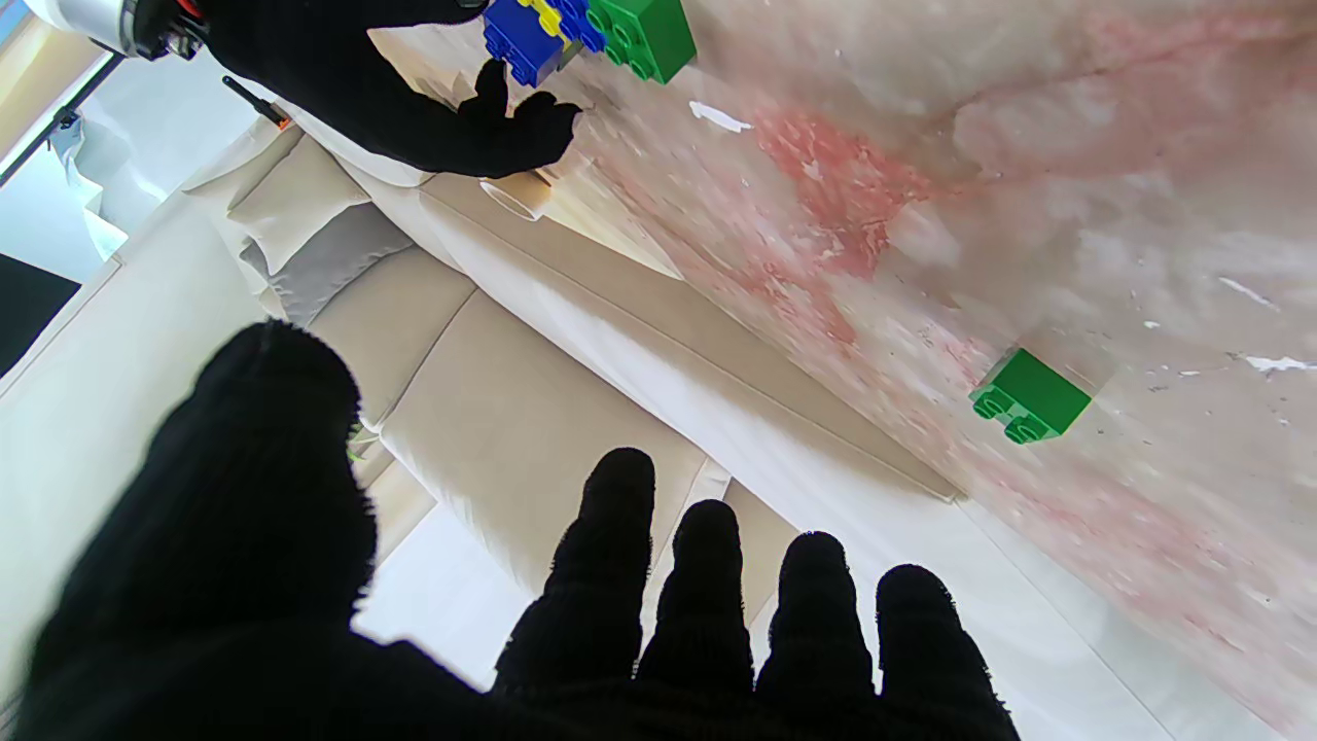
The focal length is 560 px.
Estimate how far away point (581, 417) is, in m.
0.599
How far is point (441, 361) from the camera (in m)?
0.658
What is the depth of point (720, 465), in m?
0.551
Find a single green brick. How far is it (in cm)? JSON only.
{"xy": [1031, 396], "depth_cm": 21.9}
